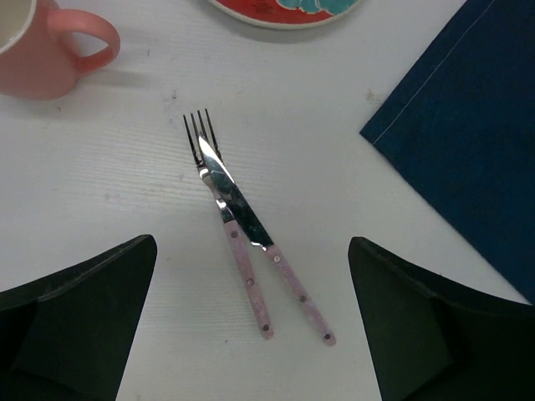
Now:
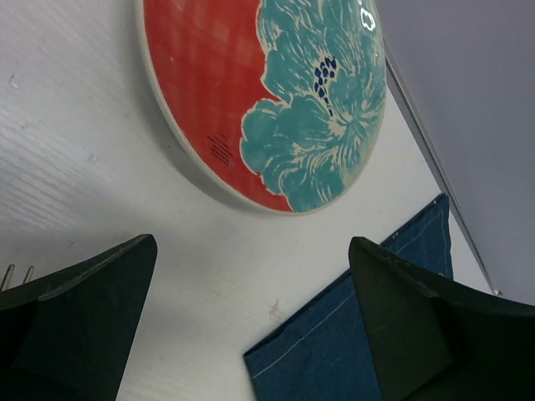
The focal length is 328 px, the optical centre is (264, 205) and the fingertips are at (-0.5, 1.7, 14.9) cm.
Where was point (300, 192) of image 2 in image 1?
[337, 1]
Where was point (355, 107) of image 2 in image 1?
out of view
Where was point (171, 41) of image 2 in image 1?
out of view
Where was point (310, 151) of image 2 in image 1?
out of view
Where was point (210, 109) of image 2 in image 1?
out of view
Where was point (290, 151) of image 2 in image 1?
out of view
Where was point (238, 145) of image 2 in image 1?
out of view
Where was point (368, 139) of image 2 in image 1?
out of view
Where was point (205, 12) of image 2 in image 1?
out of view
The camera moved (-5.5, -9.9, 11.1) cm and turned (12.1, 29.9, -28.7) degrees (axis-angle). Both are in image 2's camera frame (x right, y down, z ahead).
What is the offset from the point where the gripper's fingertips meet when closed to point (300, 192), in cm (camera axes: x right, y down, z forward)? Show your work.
Match in image 1: (337, 1)
Lens distortion: small
Without the rotation = (337, 1) rotated by (-12.1, -29.9, 28.7) degrees = (233, 103)
Disparity in y = 103 - 192 = -89 px
Pixels from centre = 103 - 205 = -102 px
Depth = (focal length * move down - pixels from centre * move ahead) / disparity = (328 * (-9.9) - (-102) * 11.1) / (-89) = (-3247.2 - (-1132.2)) / (-89) = -2115 / (-89) = 23.8 cm
Right of the camera = (x - centre x) * depth / focal length = (300 - 264) * 23.8 / 328 = 2.6 cm
Down from the camera = (y - centre y) * depth / focal length = (192 - 205) * 23.8 / 328 = -0.9 cm
From the fingertips = (right, down, depth) - fingertips = (2.6, -0.9, 23.8) - (-0.5, 1.7, 14.9) = (3.1, -2.6, 8.9) cm
Would the fingertips close on that exact spot? no
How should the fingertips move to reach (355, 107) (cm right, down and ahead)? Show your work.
Match in image 1: out of view, so can't triangulate
Depth by eye: about 27.3 cm
Right of the camera: about 7.7 cm
Down from the camera: about -8.3 cm
From the fingertips = (right, down, depth) - fingertips = (7.7, -8.3, 27.3) - (-0.5, 1.7, 14.9) = (8.2, -10.0, 12.4) cm
Would the fingertips close on that exact spot? no
